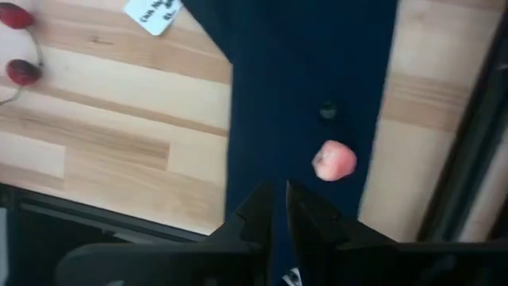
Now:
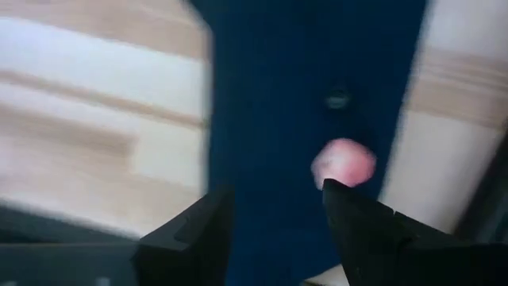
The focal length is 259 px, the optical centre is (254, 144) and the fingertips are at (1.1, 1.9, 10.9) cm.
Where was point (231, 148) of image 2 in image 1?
[246, 150]
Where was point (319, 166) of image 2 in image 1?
[316, 161]
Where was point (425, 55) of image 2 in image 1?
[391, 77]
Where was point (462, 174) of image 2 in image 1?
[429, 168]
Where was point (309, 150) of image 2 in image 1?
[308, 150]
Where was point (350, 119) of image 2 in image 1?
[338, 126]
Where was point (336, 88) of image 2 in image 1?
[326, 103]
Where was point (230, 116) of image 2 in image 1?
[246, 125]
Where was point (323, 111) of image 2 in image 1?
[317, 120]
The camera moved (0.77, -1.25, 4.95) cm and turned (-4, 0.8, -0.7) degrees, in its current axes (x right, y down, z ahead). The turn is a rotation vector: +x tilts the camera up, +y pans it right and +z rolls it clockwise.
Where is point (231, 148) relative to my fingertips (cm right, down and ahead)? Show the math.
In image 1: (246, 150)
Lens distortion: small
Corrected for the turn = (246, 150) rotated by (4, -0.8, 0.7) degrees = (242, 132)
Parallax in y = 132 - 148 = -16 px
Pixels from centre = 132 - 144 = -12 px
Depth = (focal length * move down - pixels from centre * move ahead) / parallax = (259 * (-1.25) - (-12) * 4.95) / (-16) = (-323.75 - (-59.4)) / (-16) = -264.35 / (-16) = 16.5 cm
Right of the camera = (x - centre x) * depth / focal length = (231 - 254) * 16.5 / 259 = -1.5 cm
Down from the camera = (y - centre y) * depth / focal length = (148 - 144) * 16.5 / 259 = 0.3 cm
From the fingertips = (right, down, depth) - fingertips = (-1.5, 0.3, 16.5) - (1.1, 1.9, 10.9) = (-2.6, -1.6, 5.6) cm
Would closing now pinch that exact spot? no
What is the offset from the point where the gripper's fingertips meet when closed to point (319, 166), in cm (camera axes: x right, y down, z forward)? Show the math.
In image 1: (316, 161)
Lens distortion: small
Corrected for the turn = (316, 161) rotated by (4, -0.8, 0.7) degrees = (312, 144)
Parallax in y = 144 - 166 = -22 px
Pixels from centre = 144 - 144 = 0 px
Depth = (focal length * move down - pixels from centre * move ahead) / parallax = (259 * (-1.25) - 0 * 4.95) / (-22) = (-323.75 - 0) / (-22) = -323.75 / (-22) = 14.7 cm
Right of the camera = (x - centre x) * depth / focal length = (319 - 254) * 14.7 / 259 = 3.7 cm
Down from the camera = (y - centre y) * depth / focal length = (166 - 144) * 14.7 / 259 = 1.2 cm
From the fingertips = (right, down, depth) - fingertips = (3.7, 1.2, 14.7) - (1.1, 1.9, 10.9) = (2.6, -0.7, 3.8) cm
Would closing now pinch that exact spot? no
